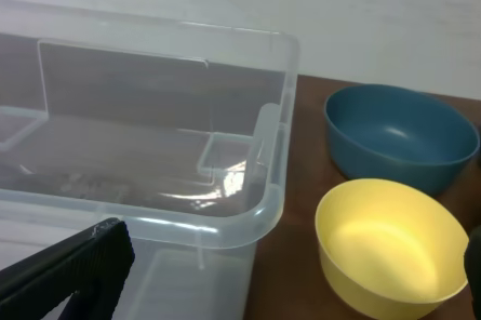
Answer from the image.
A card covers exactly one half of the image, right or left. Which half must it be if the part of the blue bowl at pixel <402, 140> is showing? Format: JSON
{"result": "left"}
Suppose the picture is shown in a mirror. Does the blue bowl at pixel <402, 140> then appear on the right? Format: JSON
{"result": "no"}
